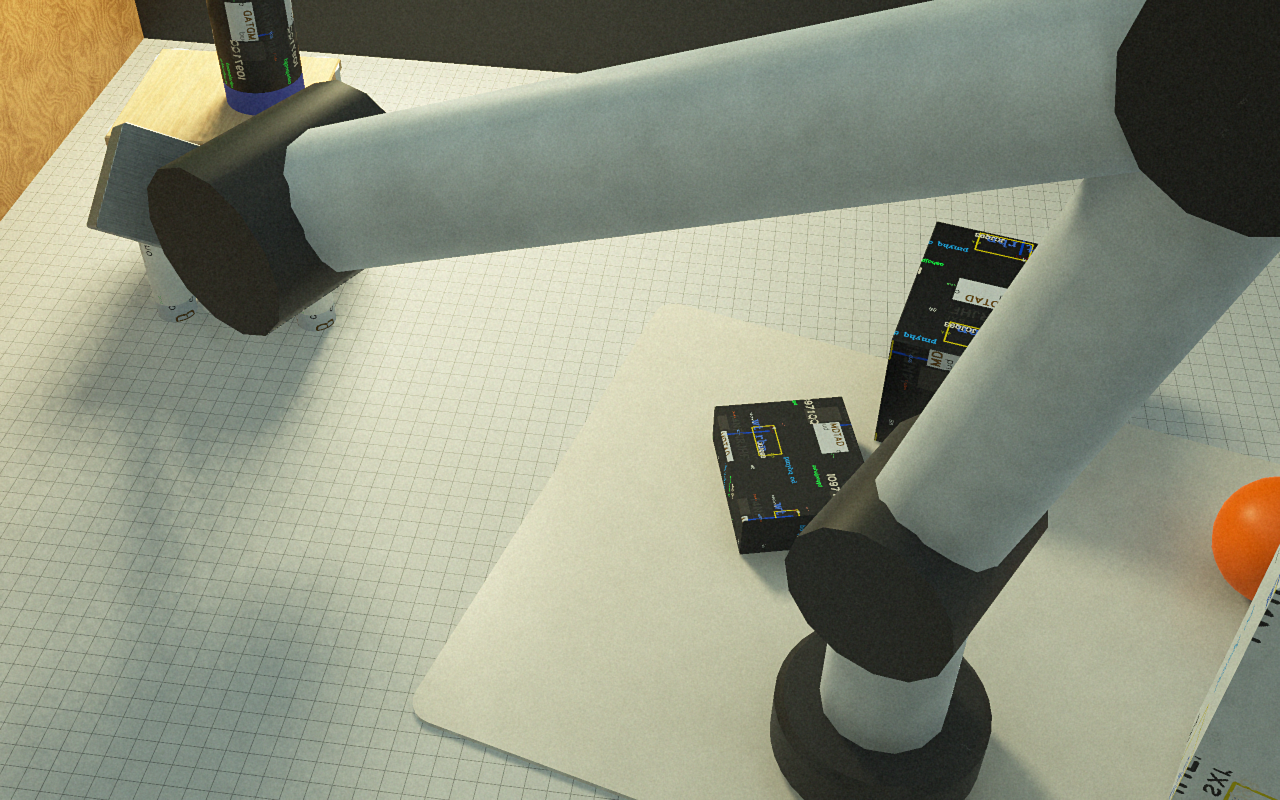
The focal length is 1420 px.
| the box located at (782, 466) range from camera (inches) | 30.7 |
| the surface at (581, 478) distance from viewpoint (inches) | 31.8 |
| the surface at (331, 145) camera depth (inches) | 21.4 |
